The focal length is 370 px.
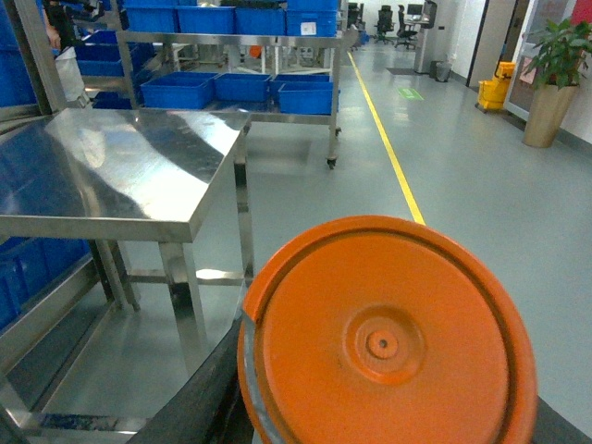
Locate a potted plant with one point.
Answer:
(547, 84)

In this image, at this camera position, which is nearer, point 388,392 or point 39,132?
point 388,392

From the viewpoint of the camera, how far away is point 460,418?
6.2 cm

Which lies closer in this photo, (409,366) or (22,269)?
(409,366)

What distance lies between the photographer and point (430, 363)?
6.5cm

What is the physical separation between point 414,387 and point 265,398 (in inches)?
1.03

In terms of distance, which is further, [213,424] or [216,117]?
[216,117]

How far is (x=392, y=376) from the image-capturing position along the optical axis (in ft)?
0.215

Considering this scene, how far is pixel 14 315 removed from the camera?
1.005 m

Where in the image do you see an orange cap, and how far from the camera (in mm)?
(384, 342), 67 mm

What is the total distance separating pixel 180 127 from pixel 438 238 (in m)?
0.996

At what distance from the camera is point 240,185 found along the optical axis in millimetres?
1131

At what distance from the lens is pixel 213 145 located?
0.841m

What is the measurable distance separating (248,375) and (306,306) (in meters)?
0.016

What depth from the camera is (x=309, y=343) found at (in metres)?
0.067

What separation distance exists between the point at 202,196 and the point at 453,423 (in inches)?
23.66

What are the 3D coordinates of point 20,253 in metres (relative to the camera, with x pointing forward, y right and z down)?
(1.055, -0.807, 0.067)

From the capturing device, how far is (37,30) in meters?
0.952

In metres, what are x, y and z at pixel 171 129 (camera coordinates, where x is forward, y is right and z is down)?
(0.938, -0.333, -0.254)
